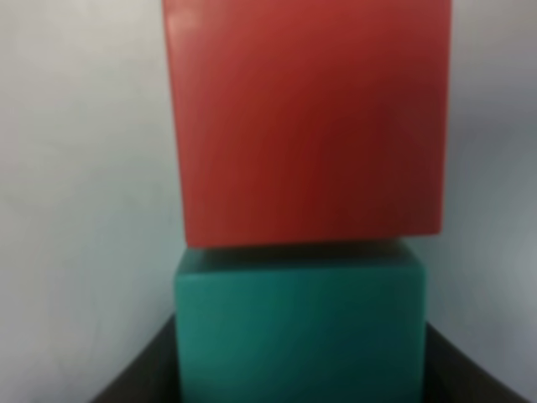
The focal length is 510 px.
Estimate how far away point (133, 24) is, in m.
0.11
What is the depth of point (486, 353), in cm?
9.6
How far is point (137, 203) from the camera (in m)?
0.12
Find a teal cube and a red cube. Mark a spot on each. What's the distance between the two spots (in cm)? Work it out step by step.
Teal cube: at (298, 332), depth ≈ 9.5 cm
Red cube: at (306, 117), depth ≈ 8.7 cm
Offset in the image plane ≈ 3.8 cm
Depth offset = 9.5 - 8.7 = 0.8 cm
Total distance = √(offset in the image plane² + depth offset²) = √(3.8² + 0.8²) = 3.9 cm
